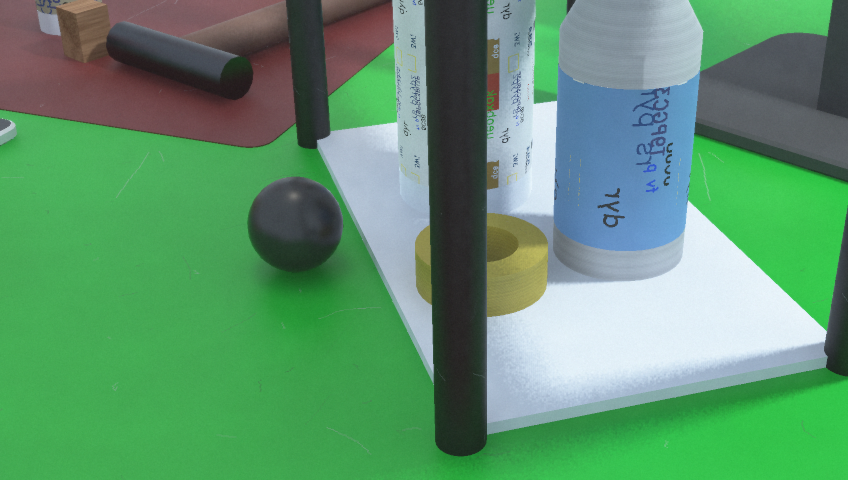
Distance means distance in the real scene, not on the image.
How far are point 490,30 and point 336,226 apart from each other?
0.110m

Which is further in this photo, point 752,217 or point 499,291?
point 752,217

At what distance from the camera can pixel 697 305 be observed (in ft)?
1.627

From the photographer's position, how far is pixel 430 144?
0.369 meters

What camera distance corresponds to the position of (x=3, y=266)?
0.549m

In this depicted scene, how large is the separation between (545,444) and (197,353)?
149 mm

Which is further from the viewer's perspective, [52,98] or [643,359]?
[52,98]

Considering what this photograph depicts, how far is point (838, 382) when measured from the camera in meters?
0.455

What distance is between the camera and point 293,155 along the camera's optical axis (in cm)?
64.8

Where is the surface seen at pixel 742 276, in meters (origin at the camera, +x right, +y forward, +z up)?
(0.138, 0.515, -0.016)

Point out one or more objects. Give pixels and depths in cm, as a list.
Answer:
- ball (295, 224): 51.1 cm
- hammer (203, 46): 72.5 cm

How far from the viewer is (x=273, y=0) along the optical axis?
888 mm

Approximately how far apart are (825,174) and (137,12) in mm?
509

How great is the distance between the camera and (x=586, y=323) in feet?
1.594

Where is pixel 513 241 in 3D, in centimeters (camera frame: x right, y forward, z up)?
(3.9, 51.5, -0.1)

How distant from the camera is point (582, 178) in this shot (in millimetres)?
499

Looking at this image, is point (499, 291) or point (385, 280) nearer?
point (499, 291)

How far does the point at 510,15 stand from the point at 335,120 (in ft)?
0.620
